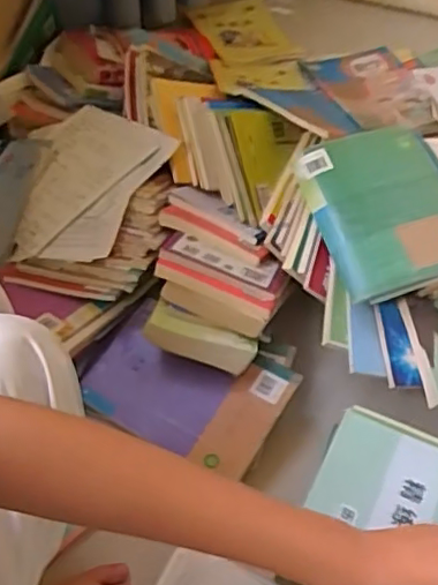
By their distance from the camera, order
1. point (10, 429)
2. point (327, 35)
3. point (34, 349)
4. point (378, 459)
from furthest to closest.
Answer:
point (327, 35) → point (378, 459) → point (34, 349) → point (10, 429)

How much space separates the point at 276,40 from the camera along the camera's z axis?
1.426 metres

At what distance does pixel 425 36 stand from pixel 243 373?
990mm

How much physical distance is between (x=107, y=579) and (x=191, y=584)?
4.14 inches

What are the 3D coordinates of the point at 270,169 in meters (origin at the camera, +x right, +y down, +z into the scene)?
(0.077, -0.185, 1.078)

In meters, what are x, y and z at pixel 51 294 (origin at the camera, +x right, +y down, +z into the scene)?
(-0.244, 0.006, 0.954)

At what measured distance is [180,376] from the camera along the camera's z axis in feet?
2.948

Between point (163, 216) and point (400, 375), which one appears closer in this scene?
point (400, 375)

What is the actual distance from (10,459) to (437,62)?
1.267 m

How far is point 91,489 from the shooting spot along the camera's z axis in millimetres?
324

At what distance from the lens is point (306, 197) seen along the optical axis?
972 millimetres

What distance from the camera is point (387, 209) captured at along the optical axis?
917 mm

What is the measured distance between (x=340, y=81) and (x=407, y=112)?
143mm

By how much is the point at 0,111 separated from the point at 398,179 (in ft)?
2.251

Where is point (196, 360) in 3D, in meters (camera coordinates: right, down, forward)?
(-0.032, 0.094, 0.889)

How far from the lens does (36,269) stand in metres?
0.968

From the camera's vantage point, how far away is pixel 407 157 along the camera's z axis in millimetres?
985

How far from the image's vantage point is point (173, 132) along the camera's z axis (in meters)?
1.112

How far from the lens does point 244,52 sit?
54.03 inches

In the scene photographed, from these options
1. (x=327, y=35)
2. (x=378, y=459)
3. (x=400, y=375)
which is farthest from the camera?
(x=327, y=35)

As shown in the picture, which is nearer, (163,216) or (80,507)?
(80,507)

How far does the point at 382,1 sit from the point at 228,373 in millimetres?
1015

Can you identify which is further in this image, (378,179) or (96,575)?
(378,179)
